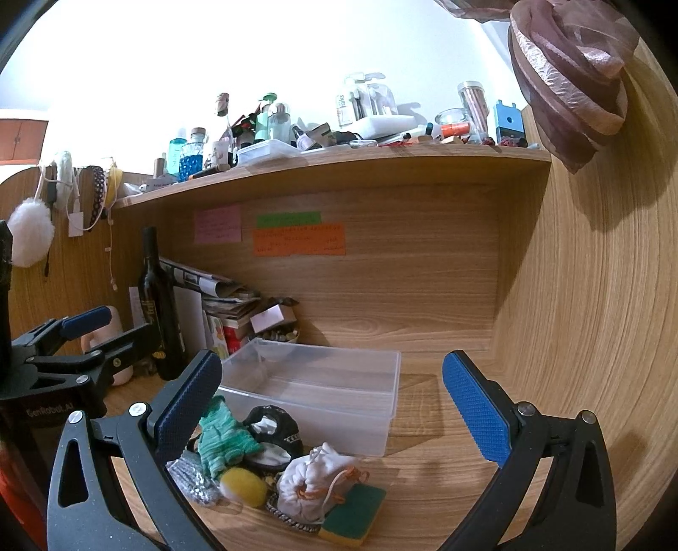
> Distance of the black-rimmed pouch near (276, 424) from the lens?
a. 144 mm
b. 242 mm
b
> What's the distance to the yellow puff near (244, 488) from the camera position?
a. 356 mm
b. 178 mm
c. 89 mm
b
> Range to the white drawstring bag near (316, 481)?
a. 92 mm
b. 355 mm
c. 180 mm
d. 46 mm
c
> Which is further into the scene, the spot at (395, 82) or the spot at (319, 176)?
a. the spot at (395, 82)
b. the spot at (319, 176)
a
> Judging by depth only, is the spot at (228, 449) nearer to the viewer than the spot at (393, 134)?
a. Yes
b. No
a
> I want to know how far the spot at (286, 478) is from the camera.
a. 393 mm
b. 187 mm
b
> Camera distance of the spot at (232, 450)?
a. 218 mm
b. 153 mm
a
